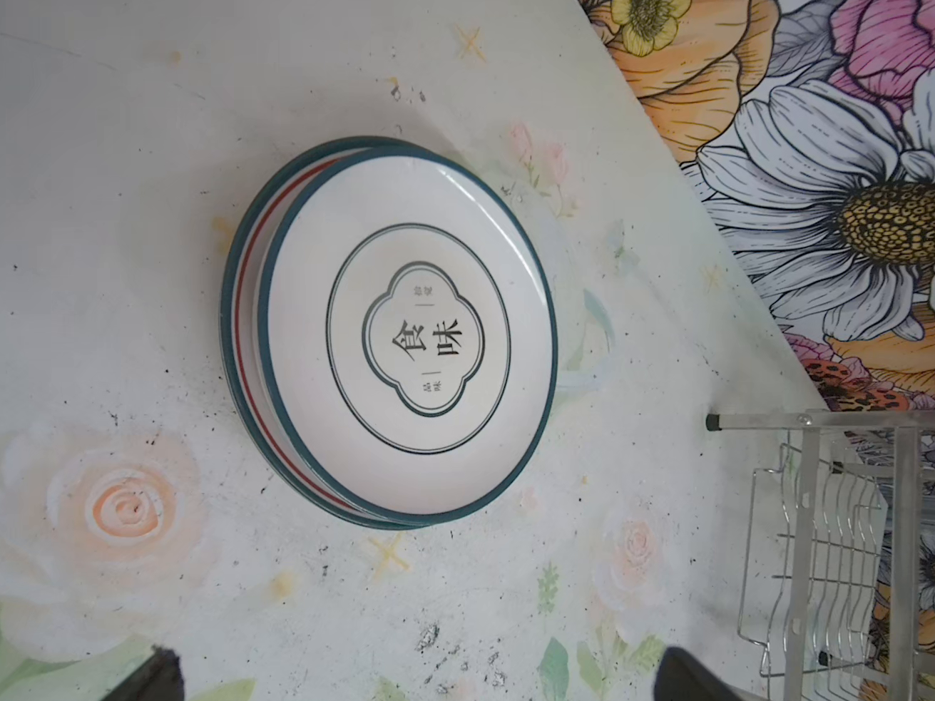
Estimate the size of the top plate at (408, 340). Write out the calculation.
Physical span ~ 17.5 cm
Opposite edges: (398, 518), (415, 151)
Span in pixels = sqrt((415 - 398)**2 + (518 - 151)**2) = 367 px
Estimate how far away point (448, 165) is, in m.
0.259
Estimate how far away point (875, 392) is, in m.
0.608
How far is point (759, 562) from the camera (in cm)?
53.2
